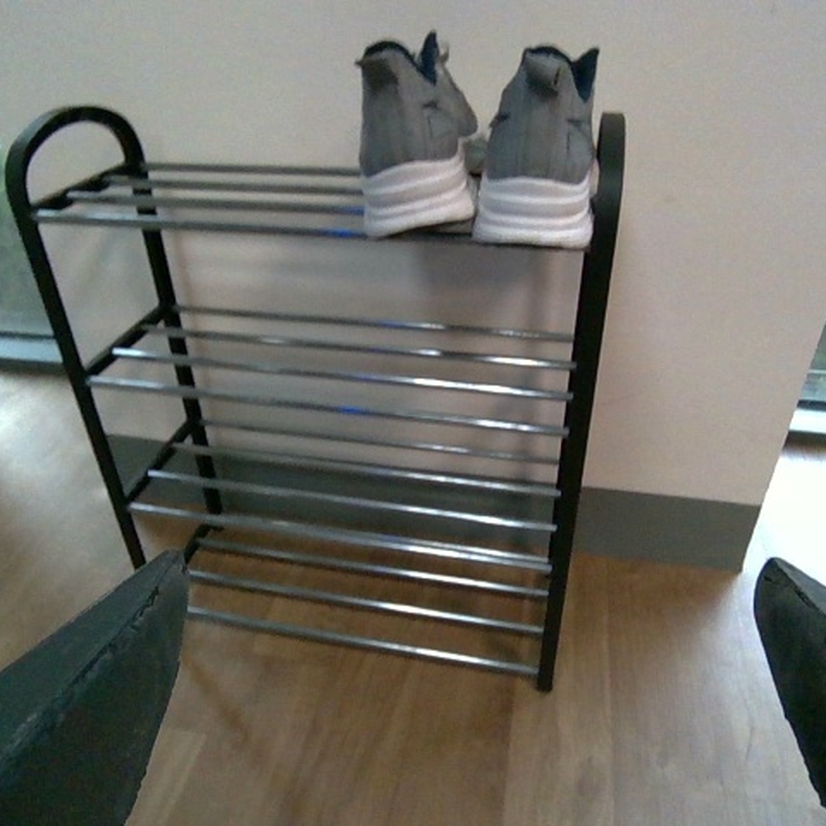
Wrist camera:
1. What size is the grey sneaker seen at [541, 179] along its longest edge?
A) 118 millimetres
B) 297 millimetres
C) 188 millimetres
A
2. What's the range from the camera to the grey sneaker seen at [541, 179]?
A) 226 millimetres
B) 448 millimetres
B
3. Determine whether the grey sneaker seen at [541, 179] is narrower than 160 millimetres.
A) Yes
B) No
A
